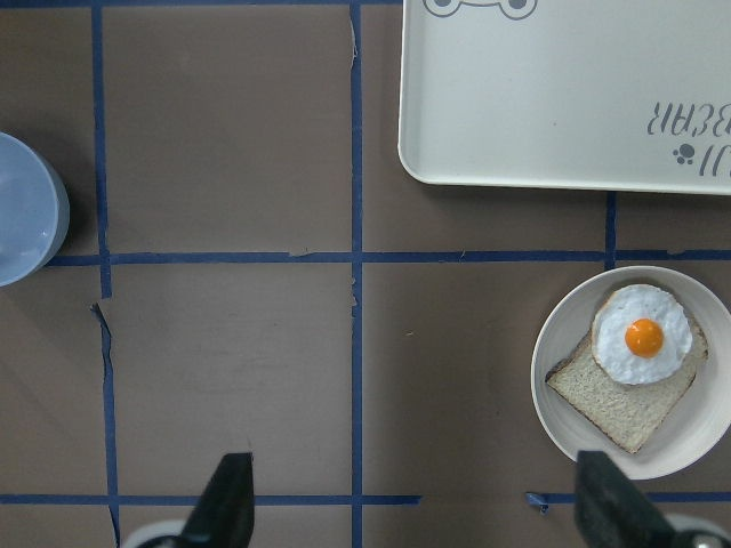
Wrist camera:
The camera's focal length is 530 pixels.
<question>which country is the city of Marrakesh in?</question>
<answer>Marrakesh is in Morocco.</answer>
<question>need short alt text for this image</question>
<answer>Egg on bread, blue bowl and white tray on a taped surface</answer>
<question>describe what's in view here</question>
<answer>A gripper's dark fingers are at the bottom edge, over a brown surface gridded with blue tape that holds a white tray, a blue bowl and a plate with a fried egg on a slice of bread.</answer>
<question>Camera distance of the spot at pixel (x=569, y=477)?</question>
<answer>Roughly 52.0 centimeters</answer>
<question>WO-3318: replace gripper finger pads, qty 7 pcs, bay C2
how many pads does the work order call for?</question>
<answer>The work order calls for 7 pcs.</answer>
<question>I need to know if the plate seen at (x=565, y=428) is closer than 35 centimeters to the camera.</question>
<answer>No</answer>
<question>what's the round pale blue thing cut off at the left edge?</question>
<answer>It looks like a light blue bowl.</answer>
<question>Between the plate seen at (x=565, y=428) and the spot at pixel (x=315, y=42), how far is it?</question>
<answer>Roughly 43.2 centimeters</answer>
